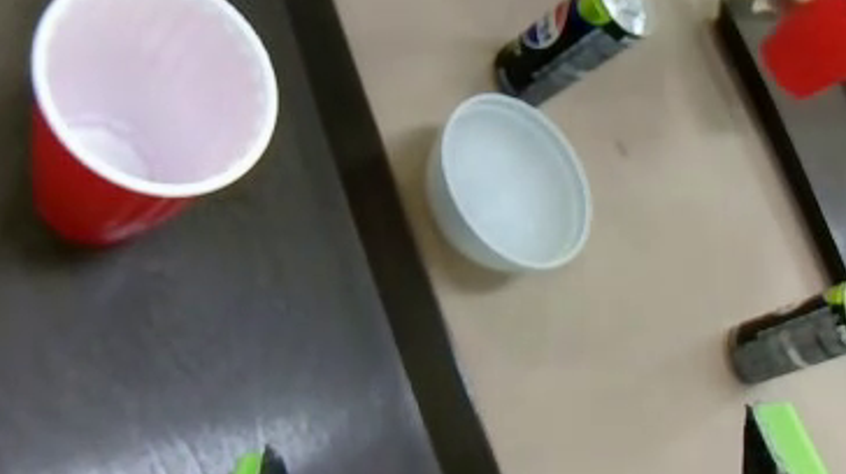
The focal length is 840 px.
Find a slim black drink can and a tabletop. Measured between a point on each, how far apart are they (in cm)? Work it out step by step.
Slim black drink can: at (572, 36), depth ≈ 54.5 cm
Tabletop: at (619, 319), depth ≈ 57.1 cm
Gap in the image plane ≈ 19.7 cm
Depth gap = 57.1 - 54.5 = 2.6 cm
Total distance = √(gap in the image plane² + depth gap²) = √(19.7² + 2.6²) = 19.9 cm
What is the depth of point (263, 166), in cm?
44.8
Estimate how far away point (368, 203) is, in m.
0.468
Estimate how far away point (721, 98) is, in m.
0.803
